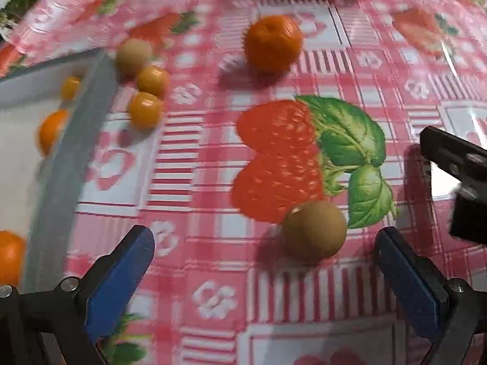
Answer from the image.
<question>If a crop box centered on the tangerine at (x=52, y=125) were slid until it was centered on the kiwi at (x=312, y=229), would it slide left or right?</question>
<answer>Right</answer>
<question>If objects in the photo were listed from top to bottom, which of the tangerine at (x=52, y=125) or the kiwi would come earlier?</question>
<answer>The tangerine</answer>
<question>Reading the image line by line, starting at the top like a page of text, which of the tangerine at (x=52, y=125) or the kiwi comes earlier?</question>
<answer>The tangerine</answer>
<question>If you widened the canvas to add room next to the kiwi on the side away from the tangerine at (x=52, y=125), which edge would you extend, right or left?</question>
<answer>Right</answer>
